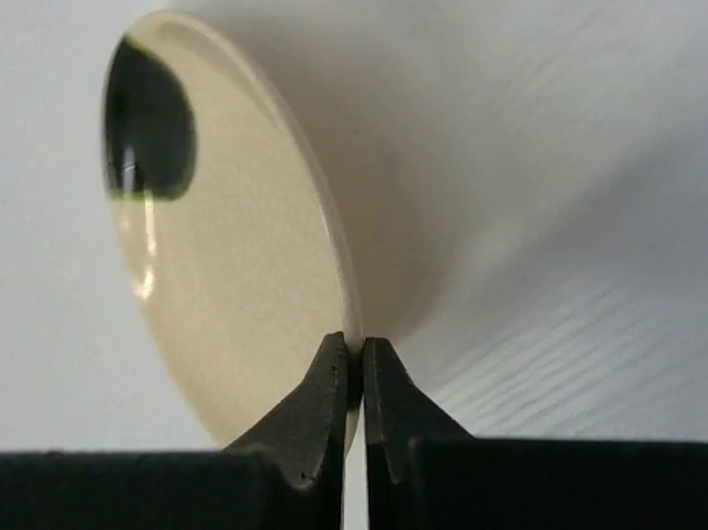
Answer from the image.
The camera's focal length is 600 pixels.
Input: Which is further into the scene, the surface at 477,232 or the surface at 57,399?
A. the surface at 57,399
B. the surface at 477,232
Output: A. the surface at 57,399
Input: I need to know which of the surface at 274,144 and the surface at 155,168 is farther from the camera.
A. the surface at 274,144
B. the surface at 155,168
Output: B. the surface at 155,168
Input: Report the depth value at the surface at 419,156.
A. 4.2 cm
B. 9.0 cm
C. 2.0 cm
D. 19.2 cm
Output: D. 19.2 cm
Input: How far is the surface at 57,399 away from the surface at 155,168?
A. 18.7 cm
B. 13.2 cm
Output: A. 18.7 cm
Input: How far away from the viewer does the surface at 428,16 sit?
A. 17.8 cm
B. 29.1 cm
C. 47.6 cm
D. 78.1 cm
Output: A. 17.8 cm
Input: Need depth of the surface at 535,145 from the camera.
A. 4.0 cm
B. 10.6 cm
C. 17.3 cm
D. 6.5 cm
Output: C. 17.3 cm
